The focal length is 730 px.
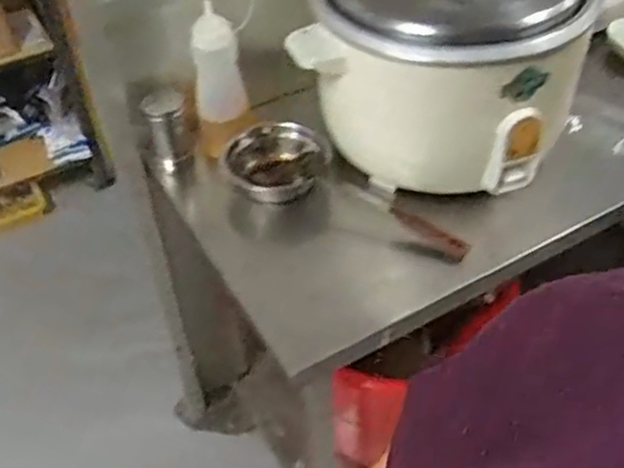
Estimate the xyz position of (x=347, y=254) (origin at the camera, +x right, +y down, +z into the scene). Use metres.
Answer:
(0.050, 0.028, 1.026)

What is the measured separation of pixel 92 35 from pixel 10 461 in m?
1.045

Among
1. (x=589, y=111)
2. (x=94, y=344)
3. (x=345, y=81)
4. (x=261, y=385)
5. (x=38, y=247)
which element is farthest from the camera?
(x=38, y=247)

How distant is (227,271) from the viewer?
1.006m

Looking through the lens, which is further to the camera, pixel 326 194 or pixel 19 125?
pixel 19 125

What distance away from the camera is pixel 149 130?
1.070 metres

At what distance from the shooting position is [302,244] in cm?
104.2

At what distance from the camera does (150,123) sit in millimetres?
1054

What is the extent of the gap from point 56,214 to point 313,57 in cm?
153.1

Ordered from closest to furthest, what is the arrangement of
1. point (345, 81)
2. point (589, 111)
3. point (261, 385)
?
point (345, 81) < point (589, 111) < point (261, 385)

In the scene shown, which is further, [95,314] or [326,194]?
[95,314]

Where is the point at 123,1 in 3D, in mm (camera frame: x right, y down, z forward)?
(-268, -332, 1017)

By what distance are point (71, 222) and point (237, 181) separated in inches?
54.16

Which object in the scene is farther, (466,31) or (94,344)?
(94,344)

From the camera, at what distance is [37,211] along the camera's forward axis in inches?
85.96

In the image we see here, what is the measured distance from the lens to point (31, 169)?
6.715 ft

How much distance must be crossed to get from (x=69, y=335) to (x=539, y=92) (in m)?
1.485

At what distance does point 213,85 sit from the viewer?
1066mm

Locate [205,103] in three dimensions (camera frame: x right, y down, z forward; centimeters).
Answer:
(-16.4, -19.9, 110.1)

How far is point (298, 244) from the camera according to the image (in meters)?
1.043

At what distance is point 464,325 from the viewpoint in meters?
0.958

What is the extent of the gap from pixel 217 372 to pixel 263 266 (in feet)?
1.950

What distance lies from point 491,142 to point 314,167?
0.241 meters
